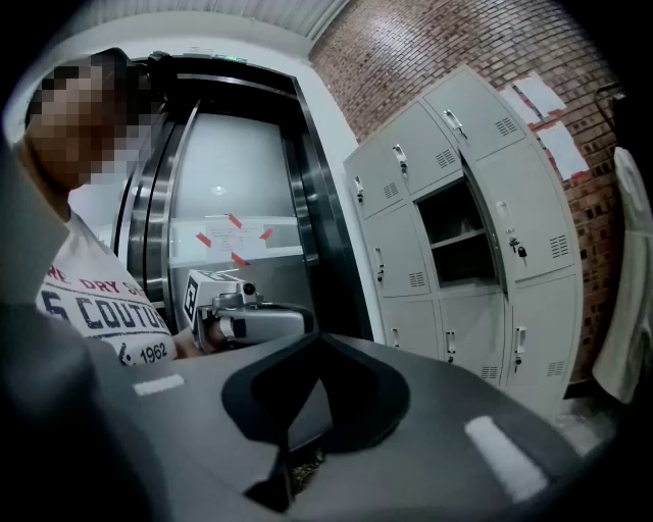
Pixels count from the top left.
Pixel (368, 298) and pixel (395, 209) differ in depth, and the closer of them is pixel (395, 209).
